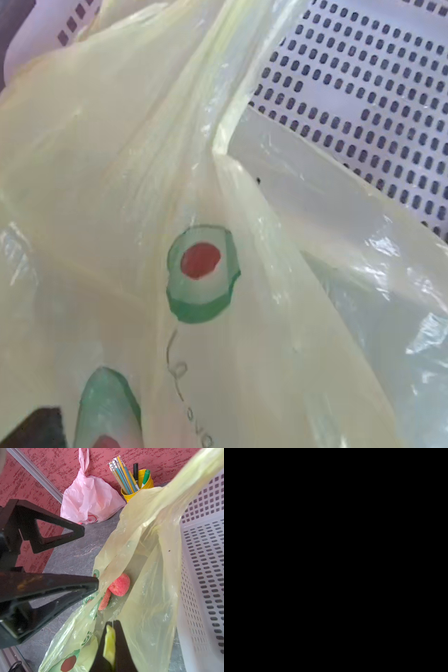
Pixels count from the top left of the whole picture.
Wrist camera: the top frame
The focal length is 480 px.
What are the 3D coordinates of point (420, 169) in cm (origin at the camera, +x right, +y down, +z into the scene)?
(14.9, -3.8, 34.5)

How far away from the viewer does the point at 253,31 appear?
138mm

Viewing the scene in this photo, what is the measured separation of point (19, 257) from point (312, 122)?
232 mm

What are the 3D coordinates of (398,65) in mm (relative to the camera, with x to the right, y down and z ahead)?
(144, -122, 366)

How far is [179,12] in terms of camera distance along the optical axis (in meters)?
0.15

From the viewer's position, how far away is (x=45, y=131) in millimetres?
177

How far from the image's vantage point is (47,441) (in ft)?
0.33

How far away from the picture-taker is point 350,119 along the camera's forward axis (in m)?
0.36

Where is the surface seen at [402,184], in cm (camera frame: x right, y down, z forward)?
(13.4, -2.8, 34.4)

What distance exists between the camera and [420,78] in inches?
14.34

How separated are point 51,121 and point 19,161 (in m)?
0.02

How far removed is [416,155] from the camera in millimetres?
353

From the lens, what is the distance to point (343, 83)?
0.37 metres

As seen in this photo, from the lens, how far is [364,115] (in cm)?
36.3
